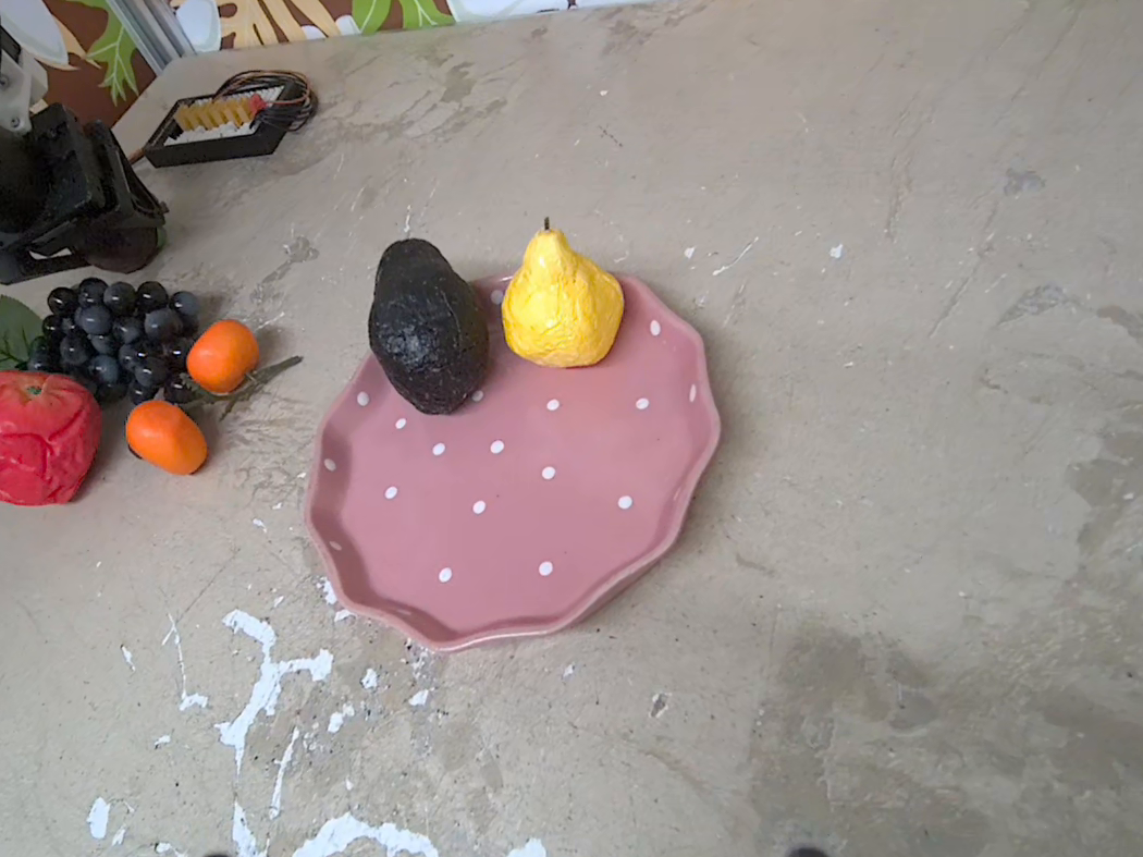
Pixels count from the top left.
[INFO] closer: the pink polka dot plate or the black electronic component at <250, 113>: The pink polka dot plate
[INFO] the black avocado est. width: 7 cm
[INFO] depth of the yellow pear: 33 cm
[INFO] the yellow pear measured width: 5 cm
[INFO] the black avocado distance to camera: 34 cm
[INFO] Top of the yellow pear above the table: 7 cm
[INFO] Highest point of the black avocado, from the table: 7 cm
